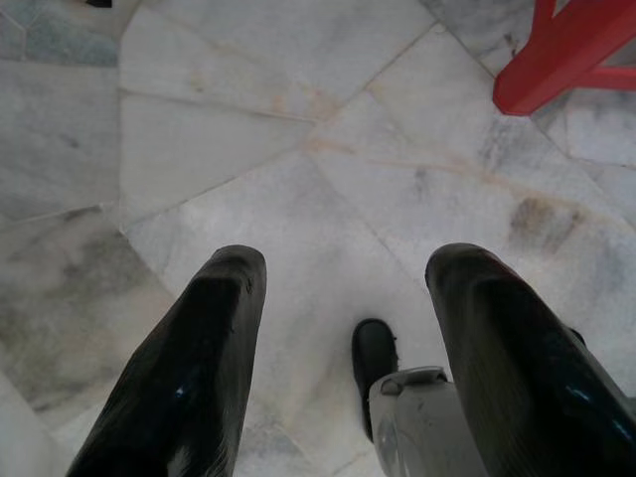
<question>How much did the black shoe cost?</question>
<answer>The photo can't show what the shoe cost.</answer>
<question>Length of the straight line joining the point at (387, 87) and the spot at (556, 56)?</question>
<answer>249 millimeters</answer>
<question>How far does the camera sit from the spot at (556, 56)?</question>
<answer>519 millimeters</answer>
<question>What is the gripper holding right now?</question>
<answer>Nothing</answer>
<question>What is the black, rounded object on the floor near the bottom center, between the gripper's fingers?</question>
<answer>A shoe</answer>
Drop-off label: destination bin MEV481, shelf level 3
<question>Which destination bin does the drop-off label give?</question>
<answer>The label gives destination bin MEV481.</answer>
